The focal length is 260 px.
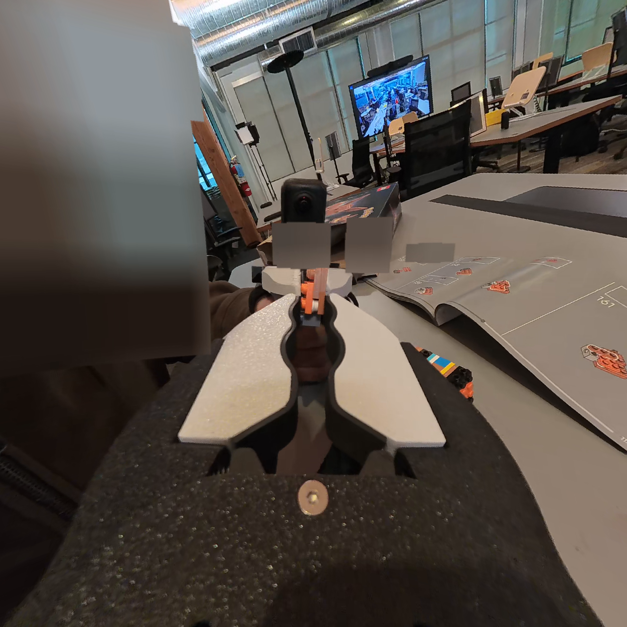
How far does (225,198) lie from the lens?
9.075 ft

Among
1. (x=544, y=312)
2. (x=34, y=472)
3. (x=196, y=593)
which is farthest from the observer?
(x=544, y=312)

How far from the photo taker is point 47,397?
188mm

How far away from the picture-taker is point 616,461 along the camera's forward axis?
0.498 feet

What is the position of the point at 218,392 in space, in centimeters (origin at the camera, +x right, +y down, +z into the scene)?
(-2.7, 2.2, 7.5)

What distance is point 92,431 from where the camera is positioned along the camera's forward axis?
0.208 m

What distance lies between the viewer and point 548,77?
137.70 inches

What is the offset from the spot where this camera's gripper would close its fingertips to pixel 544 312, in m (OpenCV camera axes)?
(0.195, 0.007, 0.077)

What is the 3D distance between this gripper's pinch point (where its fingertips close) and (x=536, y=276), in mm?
238

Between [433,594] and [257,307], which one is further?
[257,307]

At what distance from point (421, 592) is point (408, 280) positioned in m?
0.375

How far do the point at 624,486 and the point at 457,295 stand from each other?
0.639ft

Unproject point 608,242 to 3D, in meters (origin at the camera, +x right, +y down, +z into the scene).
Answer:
(0.352, -0.085, 0.313)

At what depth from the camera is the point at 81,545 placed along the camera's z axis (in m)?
0.046

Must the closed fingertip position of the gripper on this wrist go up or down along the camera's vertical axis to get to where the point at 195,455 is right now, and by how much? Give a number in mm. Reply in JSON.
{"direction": "down", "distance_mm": 41}

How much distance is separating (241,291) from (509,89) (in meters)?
3.296

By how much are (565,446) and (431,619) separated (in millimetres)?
195

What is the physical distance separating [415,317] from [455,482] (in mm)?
279

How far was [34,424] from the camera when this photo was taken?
0.577ft

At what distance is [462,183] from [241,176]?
260.1cm

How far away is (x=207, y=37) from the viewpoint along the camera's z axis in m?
3.757

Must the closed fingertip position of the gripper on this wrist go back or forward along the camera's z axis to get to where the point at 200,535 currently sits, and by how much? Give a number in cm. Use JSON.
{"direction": "back", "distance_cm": 10.0}

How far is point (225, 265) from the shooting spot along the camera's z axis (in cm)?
219.5

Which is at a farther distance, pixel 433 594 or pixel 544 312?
pixel 544 312

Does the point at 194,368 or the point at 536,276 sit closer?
the point at 194,368

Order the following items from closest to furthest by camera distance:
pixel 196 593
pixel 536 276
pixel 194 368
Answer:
pixel 196 593 → pixel 194 368 → pixel 536 276

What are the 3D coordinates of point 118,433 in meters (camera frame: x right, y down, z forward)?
(-0.169, 0.104, 0.228)
